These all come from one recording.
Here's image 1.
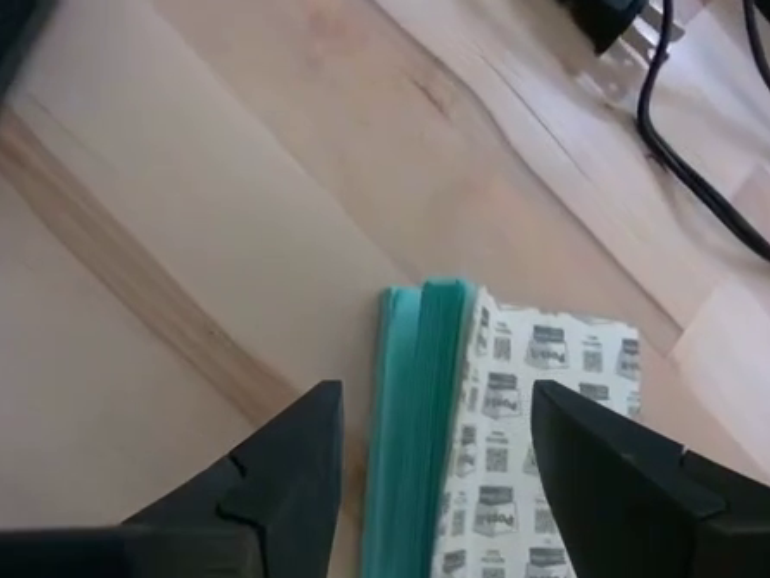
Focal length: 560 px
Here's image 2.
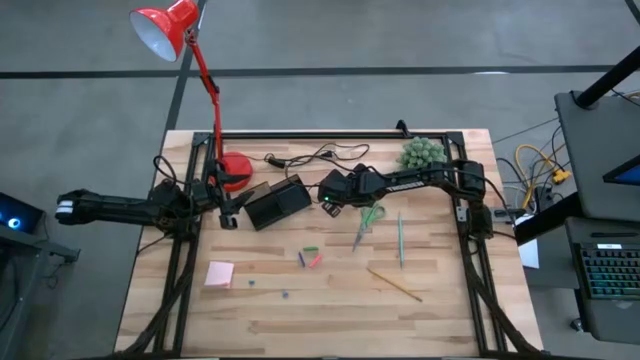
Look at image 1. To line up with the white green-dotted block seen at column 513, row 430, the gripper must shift right.
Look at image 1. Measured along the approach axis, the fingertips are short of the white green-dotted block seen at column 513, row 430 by 0.030 m.
